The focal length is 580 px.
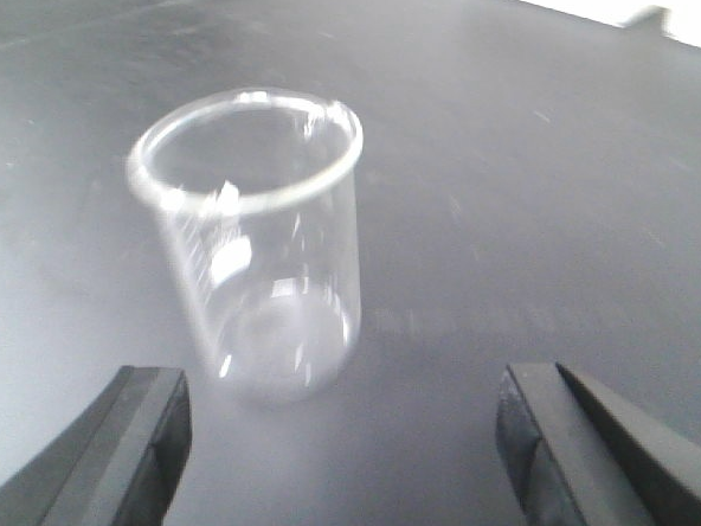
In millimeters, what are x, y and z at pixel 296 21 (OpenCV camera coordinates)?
(-42, -187, 452)

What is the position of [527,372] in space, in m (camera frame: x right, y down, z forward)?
(0.033, 0.020, 0.109)

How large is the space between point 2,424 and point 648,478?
0.183 m

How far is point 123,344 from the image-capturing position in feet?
0.681

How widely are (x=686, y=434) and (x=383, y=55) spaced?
0.303 meters

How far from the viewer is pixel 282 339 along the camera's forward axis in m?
0.199

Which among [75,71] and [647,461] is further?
[75,71]

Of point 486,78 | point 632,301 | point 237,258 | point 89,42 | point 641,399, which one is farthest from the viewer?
point 89,42

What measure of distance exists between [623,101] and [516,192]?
115 mm

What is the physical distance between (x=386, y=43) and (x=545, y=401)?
35.7 cm

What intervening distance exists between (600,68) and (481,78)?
7.4 cm

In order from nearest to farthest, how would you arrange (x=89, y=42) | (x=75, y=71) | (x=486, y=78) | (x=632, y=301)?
(x=632, y=301) → (x=486, y=78) → (x=75, y=71) → (x=89, y=42)

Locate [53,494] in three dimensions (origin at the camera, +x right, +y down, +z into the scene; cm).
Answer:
(-3.8, 3.0, 7.6)

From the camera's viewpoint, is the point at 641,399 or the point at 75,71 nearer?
the point at 641,399

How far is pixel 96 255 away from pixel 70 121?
132mm

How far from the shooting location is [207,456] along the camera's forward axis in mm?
174

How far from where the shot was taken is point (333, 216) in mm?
161

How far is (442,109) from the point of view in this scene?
1.083 ft

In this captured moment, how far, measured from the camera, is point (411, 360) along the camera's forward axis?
19.7cm

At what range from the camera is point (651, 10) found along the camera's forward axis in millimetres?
380

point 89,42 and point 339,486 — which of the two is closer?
point 339,486

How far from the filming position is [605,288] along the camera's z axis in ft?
0.712

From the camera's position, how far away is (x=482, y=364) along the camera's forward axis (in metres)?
0.194
